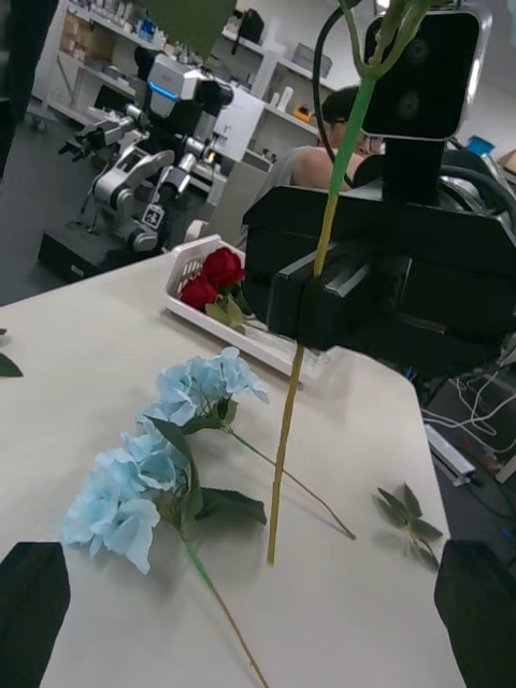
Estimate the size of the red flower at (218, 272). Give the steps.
True span ≈ 8.2 cm
Edges: (208, 282), (237, 256)
Apparent span = sqrt((237 - 208)^2 + (282 - 256)^2) = 39 px
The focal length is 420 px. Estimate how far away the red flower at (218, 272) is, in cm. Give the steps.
Distance from the camera = focal length * true span / apparent span = 420 * 8.2 / 39 = 88.3 cm
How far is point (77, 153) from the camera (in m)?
2.087
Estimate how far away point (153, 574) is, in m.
0.369
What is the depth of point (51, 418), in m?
0.465
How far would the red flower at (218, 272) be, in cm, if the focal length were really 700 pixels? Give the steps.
Distance from the camera = focal length * true span / apparent span = 700 * 8.2 / 39 = 147.2 cm
